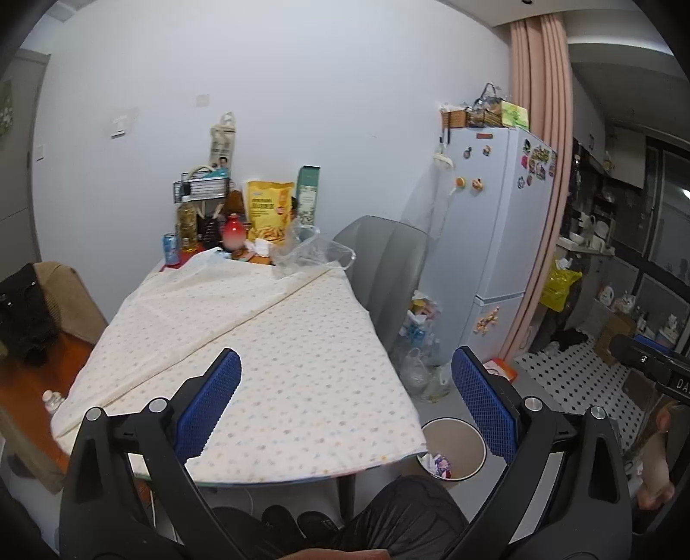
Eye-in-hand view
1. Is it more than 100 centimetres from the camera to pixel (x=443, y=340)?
Yes.
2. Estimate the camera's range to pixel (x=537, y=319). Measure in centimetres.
156.9
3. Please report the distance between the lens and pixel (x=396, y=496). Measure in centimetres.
39.9
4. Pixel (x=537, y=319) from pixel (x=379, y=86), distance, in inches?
73.5
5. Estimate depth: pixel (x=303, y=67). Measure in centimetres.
100.9
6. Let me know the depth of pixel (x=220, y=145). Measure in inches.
39.0
